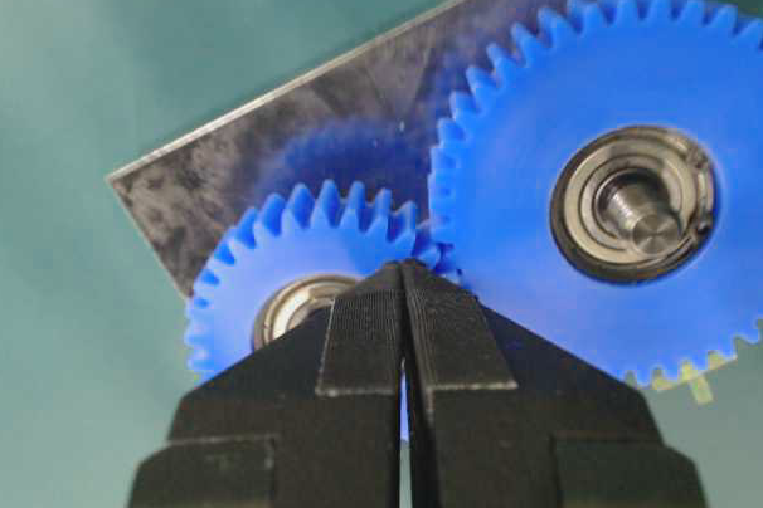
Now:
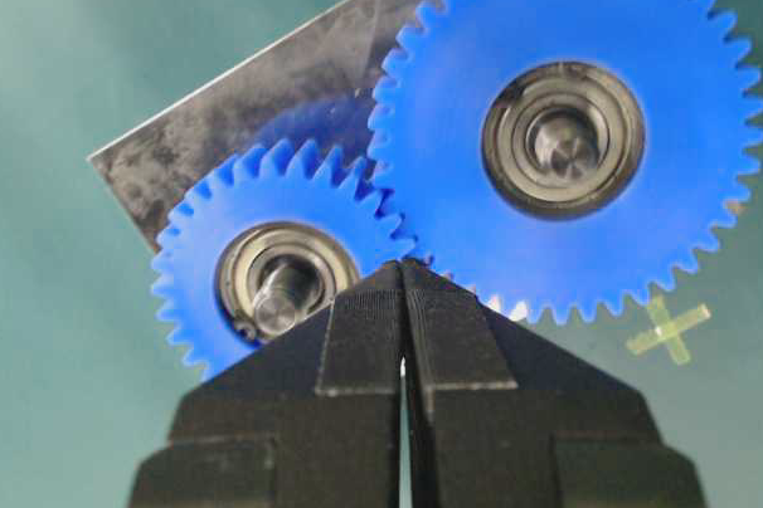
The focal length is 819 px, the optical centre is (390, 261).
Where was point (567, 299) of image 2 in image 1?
[624, 364]
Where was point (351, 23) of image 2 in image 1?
[402, 54]
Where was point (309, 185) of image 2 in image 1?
[362, 239]
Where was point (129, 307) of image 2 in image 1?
[134, 327]
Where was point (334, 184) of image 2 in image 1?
[390, 238]
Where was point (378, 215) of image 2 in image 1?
[435, 271]
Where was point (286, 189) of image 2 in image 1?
[338, 242]
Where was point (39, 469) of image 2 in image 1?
[28, 487]
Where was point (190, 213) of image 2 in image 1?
[231, 261]
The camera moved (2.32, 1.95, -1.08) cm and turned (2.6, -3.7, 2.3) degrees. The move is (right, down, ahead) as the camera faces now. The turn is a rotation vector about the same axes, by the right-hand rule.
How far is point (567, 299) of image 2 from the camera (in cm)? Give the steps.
Same point in image 1: (624, 364)
Lens distortion: small
Corrected for the turn = (624, 364) rotated by (-2.6, 3.7, -2.3) degrees = (689, 394)
Parallax in x = 689 - 567 = 122 px
Pixels from centre = 689 - 390 = 299 px
Depth = (focal length * move right - pixels from centre * move ahead) / parallax = (819 * 2.32 - 299 * (-1.08)) / 122 = (1900.08 - (-322.92)) / 122 = 2223 / 122 = 18.2 cm
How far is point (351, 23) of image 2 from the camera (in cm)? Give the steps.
Same point in image 1: (402, 54)
Lens distortion: small
Corrected for the turn = (402, 54) rotated by (-2.6, 3.7, -2.3) degrees = (447, 91)
Parallax in x = 447 - 351 = 96 px
Pixels from centre = 447 - 390 = 57 px
Depth = (focal length * move right - pixels from centre * move ahead) / parallax = (819 * 2.32 - 57 * (-1.08)) / 96 = (1900.08 - (-61.56)) / 96 = 1961.64 / 96 = 20.4 cm
